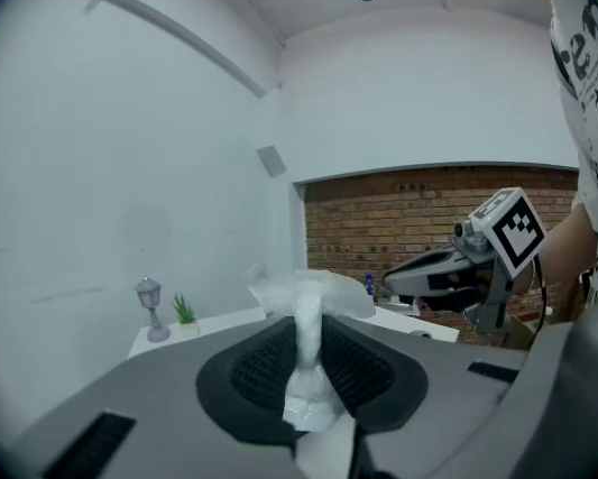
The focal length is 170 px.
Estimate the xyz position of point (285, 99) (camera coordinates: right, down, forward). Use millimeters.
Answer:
(-141, -1303, 1298)

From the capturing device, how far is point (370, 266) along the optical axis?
1.28m

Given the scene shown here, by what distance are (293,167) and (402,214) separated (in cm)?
93.1

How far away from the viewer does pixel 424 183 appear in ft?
3.40

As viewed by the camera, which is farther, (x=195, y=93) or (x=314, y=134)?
(x=314, y=134)

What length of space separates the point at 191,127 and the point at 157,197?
0.43m

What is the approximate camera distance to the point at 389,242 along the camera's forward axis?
1.20 meters

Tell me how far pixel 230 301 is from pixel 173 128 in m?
1.00

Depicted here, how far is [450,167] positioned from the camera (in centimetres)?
92.7

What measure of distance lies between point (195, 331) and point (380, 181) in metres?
1.43

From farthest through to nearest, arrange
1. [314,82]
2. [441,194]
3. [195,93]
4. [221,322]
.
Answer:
[314,82] → [441,194] → [195,93] → [221,322]

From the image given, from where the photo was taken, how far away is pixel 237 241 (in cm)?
104.7

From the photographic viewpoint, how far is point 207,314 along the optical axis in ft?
2.70

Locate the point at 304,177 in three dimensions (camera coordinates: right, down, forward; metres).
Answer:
(0.041, -0.483, 1.273)

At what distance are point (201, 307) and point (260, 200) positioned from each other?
0.83 meters

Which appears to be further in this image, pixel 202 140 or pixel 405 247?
pixel 405 247

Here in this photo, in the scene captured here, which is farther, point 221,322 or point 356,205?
point 356,205

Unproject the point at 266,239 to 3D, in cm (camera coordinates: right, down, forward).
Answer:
(-25.2, 0.1, 130.0)

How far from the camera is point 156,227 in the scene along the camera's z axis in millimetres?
627

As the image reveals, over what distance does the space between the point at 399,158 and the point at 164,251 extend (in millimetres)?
1464

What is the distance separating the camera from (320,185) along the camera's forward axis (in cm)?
142.2

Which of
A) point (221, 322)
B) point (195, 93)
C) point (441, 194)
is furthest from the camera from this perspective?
point (441, 194)

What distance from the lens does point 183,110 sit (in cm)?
67.0
